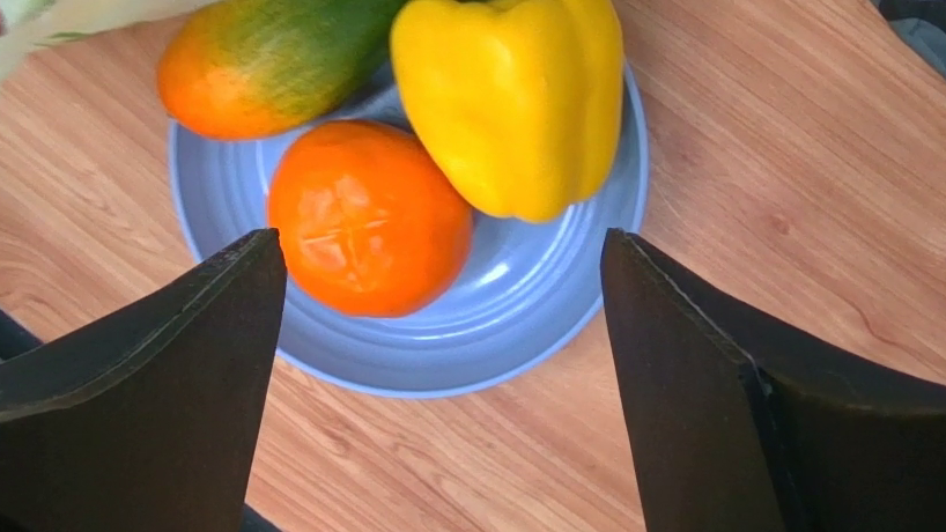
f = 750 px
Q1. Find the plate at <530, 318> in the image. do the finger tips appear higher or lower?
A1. higher

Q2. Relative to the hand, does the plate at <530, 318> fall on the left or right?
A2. right

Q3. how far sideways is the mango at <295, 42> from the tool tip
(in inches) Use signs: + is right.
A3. -2.1

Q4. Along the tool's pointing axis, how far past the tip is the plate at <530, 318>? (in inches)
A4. 2.7

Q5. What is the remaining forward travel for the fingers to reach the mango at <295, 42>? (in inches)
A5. 4.8

